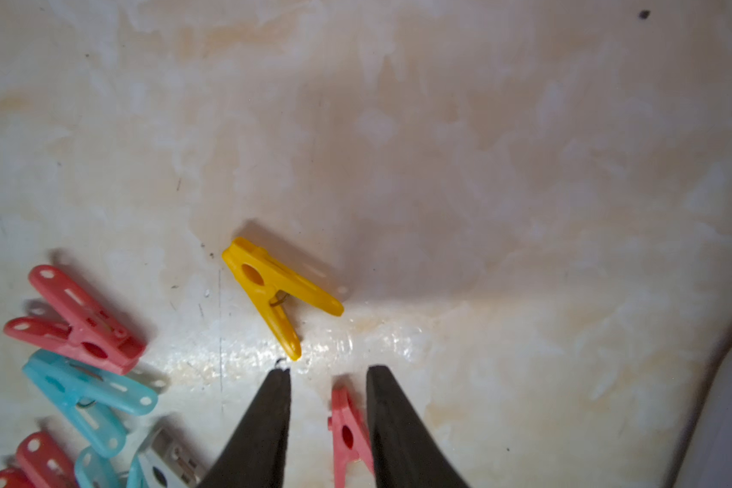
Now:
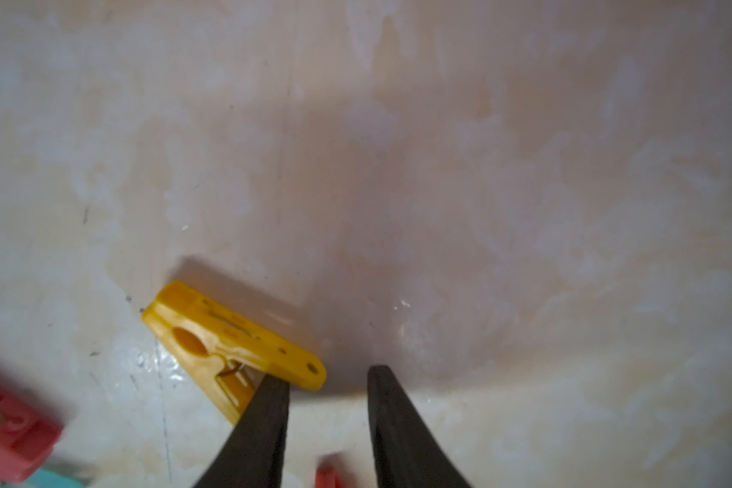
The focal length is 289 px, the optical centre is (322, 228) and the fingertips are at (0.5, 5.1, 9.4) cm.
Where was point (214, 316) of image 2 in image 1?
[268, 260]
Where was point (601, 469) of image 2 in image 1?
[557, 398]
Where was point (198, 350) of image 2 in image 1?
[258, 281]
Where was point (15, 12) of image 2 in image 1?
[148, 51]
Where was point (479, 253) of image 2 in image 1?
[453, 218]
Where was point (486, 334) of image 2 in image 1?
[460, 280]
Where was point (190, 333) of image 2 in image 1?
[253, 268]
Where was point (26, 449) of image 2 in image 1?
[126, 352]
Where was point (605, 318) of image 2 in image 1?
[551, 271]
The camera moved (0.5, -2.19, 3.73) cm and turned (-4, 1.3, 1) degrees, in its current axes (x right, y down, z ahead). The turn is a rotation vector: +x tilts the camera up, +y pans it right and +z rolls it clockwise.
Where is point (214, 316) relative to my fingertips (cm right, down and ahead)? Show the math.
Same point in image 1: (268, 260)
Lens distortion: small
Without the rotation = (268, 260) rotated by (4, -1.3, -1) degrees = (262, 241)
Parallax in y = 241 − 316 = -75 px
Pixels from centre = 241 − 228 = 13 px
Depth = (focal length × move down − pixels from centre × move ahead) / parallax = (289 × (-2.19) − 13 × 3.73) / (-75) = (-632.91 − 48.49) / (-75) = -681.4 / (-75) = 9.1 cm
Right of the camera ≈ -3.4 cm
Down from the camera ≈ 2.6 cm
From the fingertips = (right, down, depth) − fingertips = (-3.4, 2.6, 9.1) − (0.5, 5.1, 9.4) = (-3.9, -2.5, -0.3) cm
Would the fingertips close on that exact spot? no
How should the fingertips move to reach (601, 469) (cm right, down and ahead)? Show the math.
Same point in image 1: (557, 398)
Lens distortion: small
Without the rotation = (557, 398) rotated by (4, -1.3, -1) degrees = (541, 365)
Parallax in y = 365 − 469 = -104 px
Pixels from centre = 365 − 228 = 137 px
Depth = (focal length × move down − pixels from centre × move ahead) / parallax = (289 × (-2.19) − 137 × 3.73) / (-104) = (-632.91 − 511.01) / (-104) = -1143.92 / (-104) = 11.0 cm
Right of the camera ≈ 10.7 cm
Down from the camera ≈ 8.6 cm
From the fingertips = (right, down, depth) − fingertips = (10.7, 8.6, 11.0) − (0.5, 5.1, 9.4) = (10.2, 3.5, 1.6) cm
Would the fingertips close on that exact spot? no
